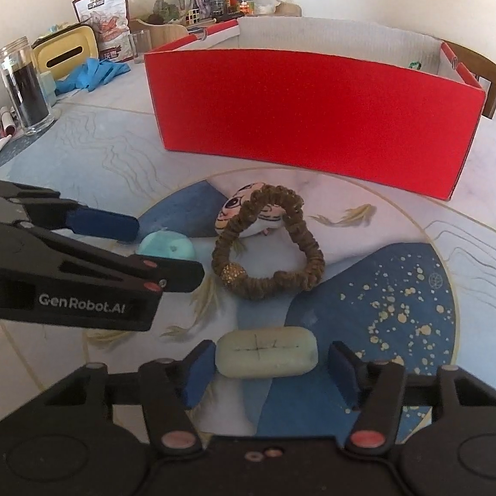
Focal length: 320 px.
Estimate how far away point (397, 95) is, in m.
0.188
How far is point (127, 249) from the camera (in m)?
0.219
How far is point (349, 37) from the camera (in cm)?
31.9
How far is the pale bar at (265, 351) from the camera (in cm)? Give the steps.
True size ≈ 2.6 cm
Opposite edges: (265, 327), (267, 378)
Size in the image = √((267 - 265)² + (378 - 327)²) = 51 px
Distance = focal length · true size / size in the image = 320 · 2.6 / 51 = 16.3 cm
